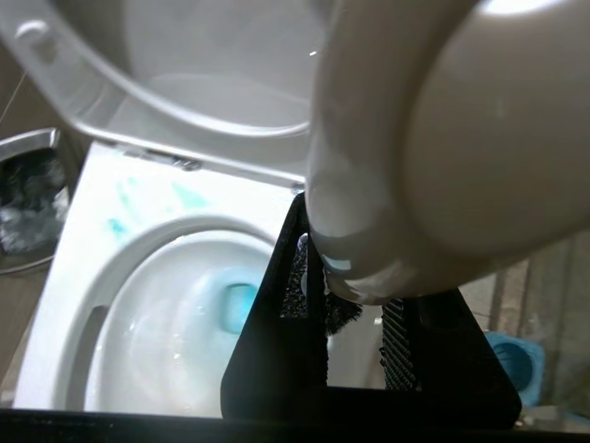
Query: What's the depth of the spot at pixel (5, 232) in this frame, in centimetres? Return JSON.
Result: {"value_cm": 68.2}
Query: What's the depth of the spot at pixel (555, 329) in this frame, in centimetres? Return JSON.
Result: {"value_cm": 77.6}
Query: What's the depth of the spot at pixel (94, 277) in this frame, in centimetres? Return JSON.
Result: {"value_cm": 46.2}
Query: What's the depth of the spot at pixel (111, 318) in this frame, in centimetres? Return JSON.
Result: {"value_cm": 50.9}
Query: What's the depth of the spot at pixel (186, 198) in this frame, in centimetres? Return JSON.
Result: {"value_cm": 47.0}
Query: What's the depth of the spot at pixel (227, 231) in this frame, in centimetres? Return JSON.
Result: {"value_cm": 50.0}
